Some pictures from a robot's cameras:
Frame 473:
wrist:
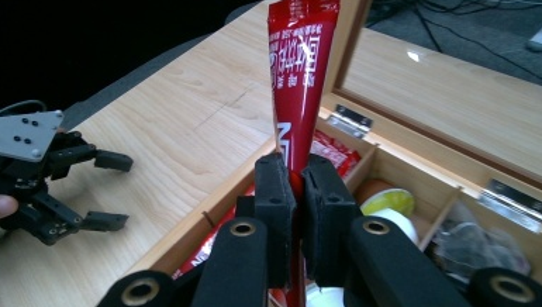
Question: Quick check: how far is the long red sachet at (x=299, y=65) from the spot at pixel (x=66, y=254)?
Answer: Around 346 millimeters

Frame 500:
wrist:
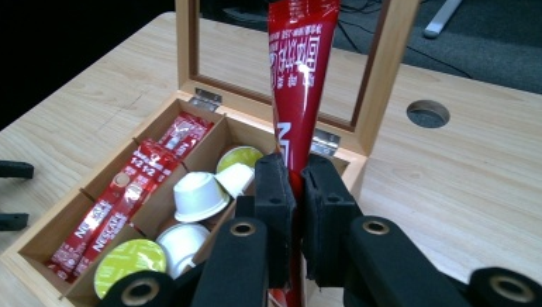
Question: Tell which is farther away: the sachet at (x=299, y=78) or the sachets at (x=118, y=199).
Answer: The sachets

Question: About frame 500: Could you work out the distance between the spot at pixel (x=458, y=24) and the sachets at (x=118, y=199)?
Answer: Around 1811 millimeters

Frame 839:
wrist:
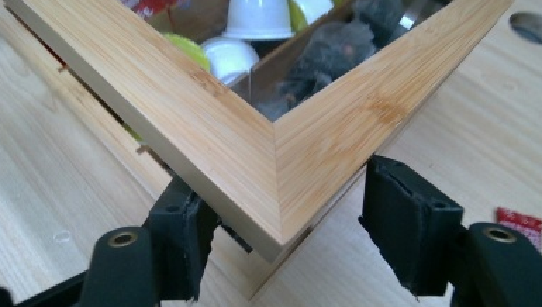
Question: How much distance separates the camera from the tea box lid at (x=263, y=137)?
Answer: Around 86 millimeters

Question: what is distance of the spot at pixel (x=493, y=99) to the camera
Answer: Around 266 millimeters

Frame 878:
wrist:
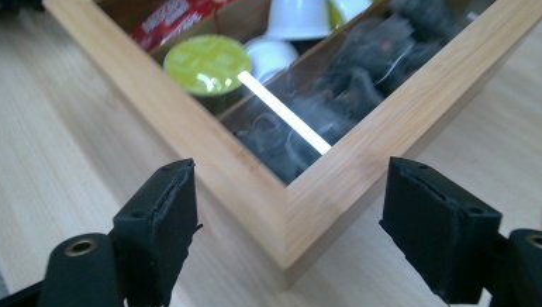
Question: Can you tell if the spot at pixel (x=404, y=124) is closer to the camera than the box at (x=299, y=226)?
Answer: No

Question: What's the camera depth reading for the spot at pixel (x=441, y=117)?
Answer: Around 146 millimeters

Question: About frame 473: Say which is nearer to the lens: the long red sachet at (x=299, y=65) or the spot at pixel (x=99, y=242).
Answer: The long red sachet at (x=299, y=65)

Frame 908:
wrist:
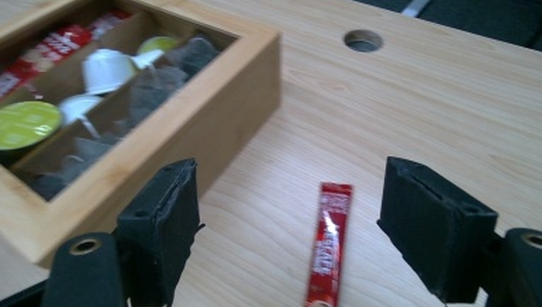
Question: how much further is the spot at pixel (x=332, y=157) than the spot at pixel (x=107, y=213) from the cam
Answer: Around 113 millimeters

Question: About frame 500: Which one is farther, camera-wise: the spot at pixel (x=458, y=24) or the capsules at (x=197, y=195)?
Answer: The spot at pixel (x=458, y=24)

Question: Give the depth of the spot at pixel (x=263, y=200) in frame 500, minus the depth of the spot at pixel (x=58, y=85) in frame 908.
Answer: -187 millimeters

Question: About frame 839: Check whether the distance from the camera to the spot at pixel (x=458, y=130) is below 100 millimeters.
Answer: No

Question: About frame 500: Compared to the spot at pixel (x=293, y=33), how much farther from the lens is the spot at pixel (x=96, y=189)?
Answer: Around 201 millimeters

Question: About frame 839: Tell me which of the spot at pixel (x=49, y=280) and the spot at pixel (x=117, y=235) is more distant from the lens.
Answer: The spot at pixel (x=49, y=280)

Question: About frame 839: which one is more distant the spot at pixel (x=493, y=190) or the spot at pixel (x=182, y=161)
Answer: The spot at pixel (x=493, y=190)

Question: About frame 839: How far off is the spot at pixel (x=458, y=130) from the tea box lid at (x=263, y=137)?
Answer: Around 223 millimeters

